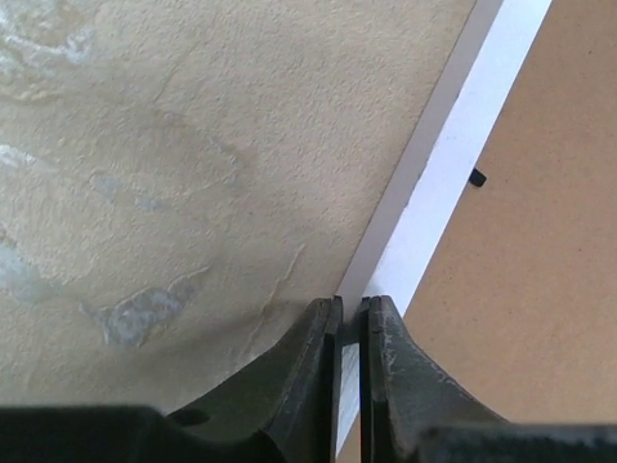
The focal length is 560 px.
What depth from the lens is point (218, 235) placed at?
0.484 feet

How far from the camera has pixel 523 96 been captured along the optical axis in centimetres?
16.8

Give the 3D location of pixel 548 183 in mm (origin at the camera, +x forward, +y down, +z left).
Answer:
(178, -16, -81)

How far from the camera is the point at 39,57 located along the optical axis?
127 mm

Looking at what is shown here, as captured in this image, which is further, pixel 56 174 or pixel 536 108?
pixel 536 108

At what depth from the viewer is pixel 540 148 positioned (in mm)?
174

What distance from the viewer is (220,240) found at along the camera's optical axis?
0.148m

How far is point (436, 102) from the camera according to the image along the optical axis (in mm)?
161

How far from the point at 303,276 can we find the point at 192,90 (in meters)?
0.057

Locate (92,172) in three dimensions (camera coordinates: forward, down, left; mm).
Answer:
(135, -14, 49)

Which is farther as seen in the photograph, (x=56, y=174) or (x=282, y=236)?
(x=282, y=236)

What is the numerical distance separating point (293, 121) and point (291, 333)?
59mm

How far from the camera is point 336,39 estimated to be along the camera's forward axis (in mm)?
148

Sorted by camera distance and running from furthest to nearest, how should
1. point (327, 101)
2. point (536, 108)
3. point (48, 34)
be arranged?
point (536, 108) → point (327, 101) → point (48, 34)

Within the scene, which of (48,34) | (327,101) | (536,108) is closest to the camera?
(48,34)

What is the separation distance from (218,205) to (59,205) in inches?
1.40

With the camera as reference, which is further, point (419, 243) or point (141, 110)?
point (419, 243)

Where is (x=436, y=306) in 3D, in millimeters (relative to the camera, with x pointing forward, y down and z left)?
(170, 23, -40)

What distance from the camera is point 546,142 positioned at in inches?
6.88

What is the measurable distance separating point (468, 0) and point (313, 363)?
12.0 cm

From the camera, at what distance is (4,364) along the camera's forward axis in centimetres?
13.7
